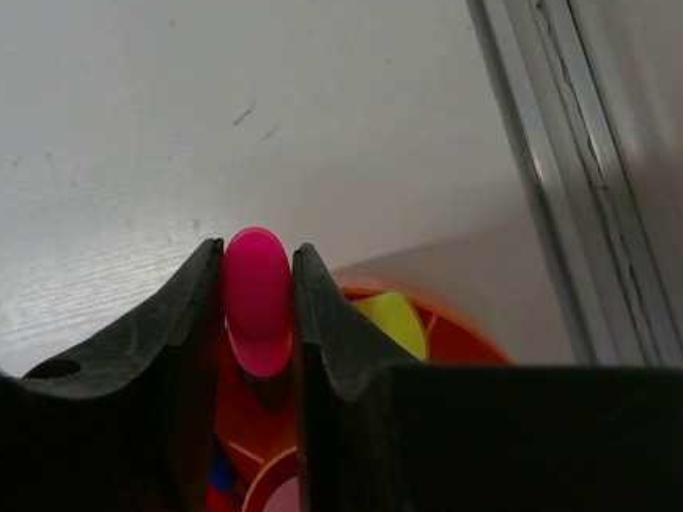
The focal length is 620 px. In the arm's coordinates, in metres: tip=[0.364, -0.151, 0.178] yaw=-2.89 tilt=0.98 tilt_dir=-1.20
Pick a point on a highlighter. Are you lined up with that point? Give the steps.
Highlighter: pixel (257, 304)
Where the gripper would land if lowered straight down: (258, 256)
Offset right in the picture ≈ 0.003 m
Offset up in the picture ≈ -0.010 m
Picture right, in the arm's axes = (cos(yaw), sin(yaw)) = (cos(-2.89), sin(-2.89)) = (-0.969, -0.249)
Picture up, in the arm's axes = (-sin(yaw), cos(yaw)) = (0.249, -0.969)
Move = offset right × picture right + offset up × picture up = 0.003 × (-0.969, -0.249) + (-0.010) × (0.249, -0.969) = (-0.005, 0.009) m
New position = tip + move = (0.364, -0.151) + (-0.005, 0.009) = (0.359, -0.142) m
Distance to move = √((-0.005)² + 0.009²) = 0.010 m
Lined up (within 0.02 m)? 0.010 < 0.02, so yes
